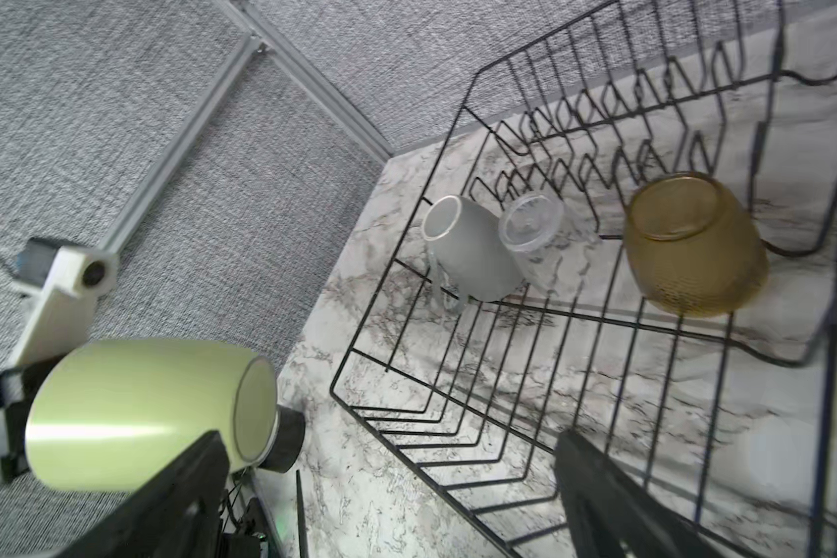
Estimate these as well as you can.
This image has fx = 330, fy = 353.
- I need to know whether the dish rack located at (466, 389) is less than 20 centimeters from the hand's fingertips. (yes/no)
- no
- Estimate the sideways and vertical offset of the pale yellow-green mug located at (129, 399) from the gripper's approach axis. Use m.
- To line the gripper up with the pale yellow-green mug located at (129, 399) in its own frame, it should move 0.133 meters left and 0.045 meters down.
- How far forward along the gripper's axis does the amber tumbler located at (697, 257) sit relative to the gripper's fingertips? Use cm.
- Approximately 11.9 centimeters.
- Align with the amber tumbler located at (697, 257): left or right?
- Looks like right.
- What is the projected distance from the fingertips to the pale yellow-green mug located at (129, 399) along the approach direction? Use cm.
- About 5.8 centimeters, forward only.
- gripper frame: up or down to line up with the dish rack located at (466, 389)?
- To aim directly at the dish rack located at (466, 389), the end effector must shift, in its own frame, down.
